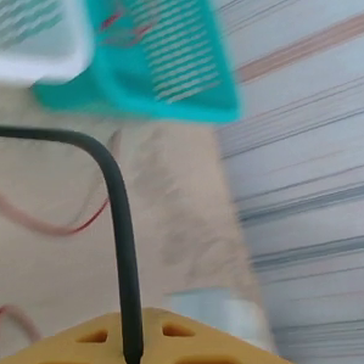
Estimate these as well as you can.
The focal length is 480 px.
Q: Please report the distance between the lens and point column 5, row 353.
A: It's roughly 335 millimetres from the lens.
Q: From the camera, how far is point column 199, row 0?
A: Maybe 574 millimetres.
Q: From the camera, how far is point column 330, row 305?
A: 742 millimetres.
Q: How far back from the lens is point column 173, row 90?
A: 585 millimetres from the camera.
Q: Find the distance between point column 127, row 106 and the camera.
A: 363 millimetres.
Q: What depth does the camera see point column 301, row 42 at?
A: It's about 733 millimetres away.
Q: So how far away from us is point column 85, row 298 in this picture?
A: 418 millimetres from the camera.
